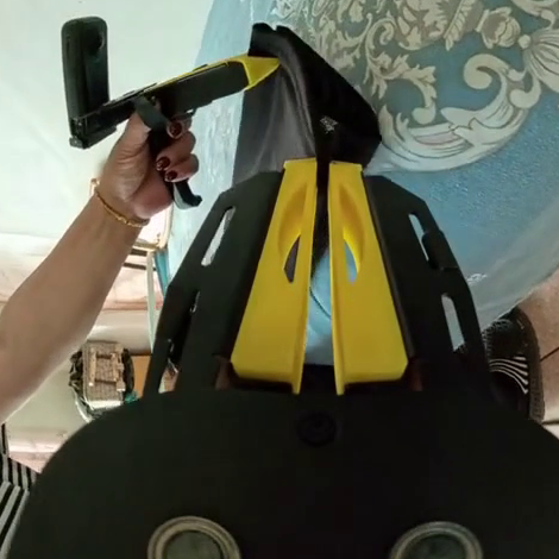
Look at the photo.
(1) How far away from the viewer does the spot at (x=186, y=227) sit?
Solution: 104.7 centimetres
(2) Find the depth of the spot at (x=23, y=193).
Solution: 108.9 centimetres
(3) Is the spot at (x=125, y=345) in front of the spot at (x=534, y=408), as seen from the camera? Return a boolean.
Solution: False
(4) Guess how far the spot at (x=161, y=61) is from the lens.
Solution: 80.1 centimetres
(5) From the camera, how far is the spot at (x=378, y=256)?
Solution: 8.2 centimetres
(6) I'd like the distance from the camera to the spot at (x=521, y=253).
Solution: 19.0 centimetres
